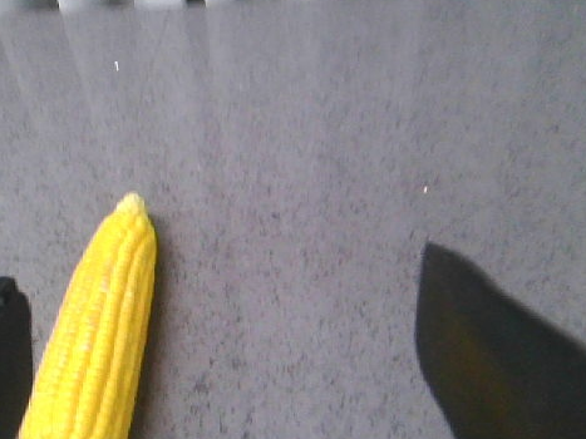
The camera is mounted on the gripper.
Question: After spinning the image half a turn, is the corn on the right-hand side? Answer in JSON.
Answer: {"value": "yes"}

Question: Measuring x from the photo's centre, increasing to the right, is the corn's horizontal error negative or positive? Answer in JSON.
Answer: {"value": "negative"}

